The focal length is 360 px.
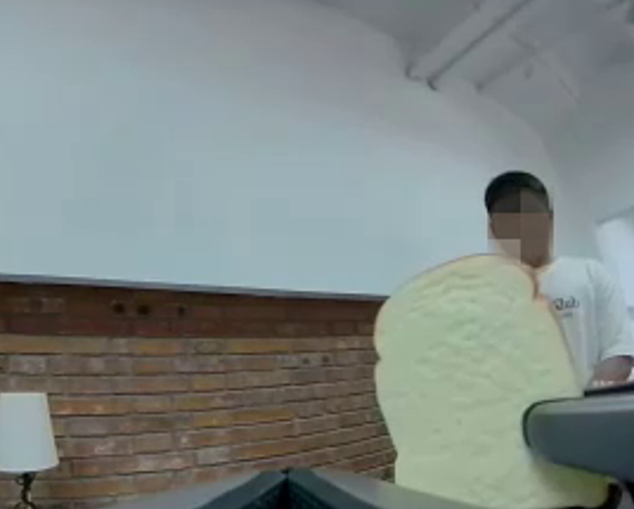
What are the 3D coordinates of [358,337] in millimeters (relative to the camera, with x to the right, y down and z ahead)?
(165, 322, 1368)

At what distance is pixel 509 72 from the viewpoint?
2472 mm

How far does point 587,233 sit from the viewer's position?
281.2 centimetres

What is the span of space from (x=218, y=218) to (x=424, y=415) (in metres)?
0.970

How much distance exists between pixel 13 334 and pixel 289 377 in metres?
0.867

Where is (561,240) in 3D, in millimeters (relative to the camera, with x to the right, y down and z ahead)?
(1961, -159, 2611)

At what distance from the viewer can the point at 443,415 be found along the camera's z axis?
0.577 ft

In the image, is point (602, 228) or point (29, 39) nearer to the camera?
point (29, 39)

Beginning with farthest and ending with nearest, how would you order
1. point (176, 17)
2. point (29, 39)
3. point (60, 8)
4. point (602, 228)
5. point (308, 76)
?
point (602, 228) → point (308, 76) → point (176, 17) → point (60, 8) → point (29, 39)

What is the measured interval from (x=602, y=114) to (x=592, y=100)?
15.8 cm

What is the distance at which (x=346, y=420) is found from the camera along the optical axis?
122.3 centimetres

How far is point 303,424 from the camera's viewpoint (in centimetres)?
113.0

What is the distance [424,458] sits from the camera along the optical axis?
175 mm

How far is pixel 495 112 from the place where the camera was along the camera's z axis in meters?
2.587

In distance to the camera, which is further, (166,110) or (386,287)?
(386,287)

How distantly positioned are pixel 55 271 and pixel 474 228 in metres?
1.837

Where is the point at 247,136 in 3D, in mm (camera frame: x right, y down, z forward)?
(-238, -417, 1221)

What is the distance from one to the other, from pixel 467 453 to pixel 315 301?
1.156 m

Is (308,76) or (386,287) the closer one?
(386,287)

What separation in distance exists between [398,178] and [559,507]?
61.45 inches

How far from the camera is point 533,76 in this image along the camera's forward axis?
253.3 cm

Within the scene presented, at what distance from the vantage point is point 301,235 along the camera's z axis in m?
1.210

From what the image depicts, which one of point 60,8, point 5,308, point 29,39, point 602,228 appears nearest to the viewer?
point 5,308
